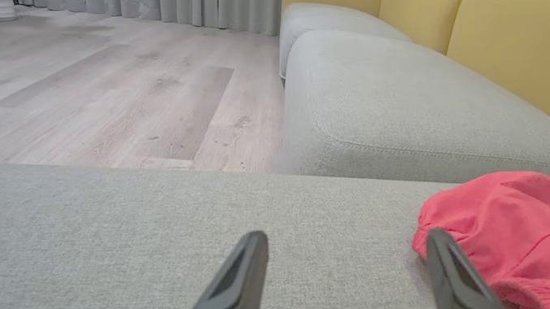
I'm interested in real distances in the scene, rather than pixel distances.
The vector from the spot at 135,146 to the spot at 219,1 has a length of 2.5 m.
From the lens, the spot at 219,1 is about 3.5 m away.
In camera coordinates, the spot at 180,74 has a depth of 2.1 m.
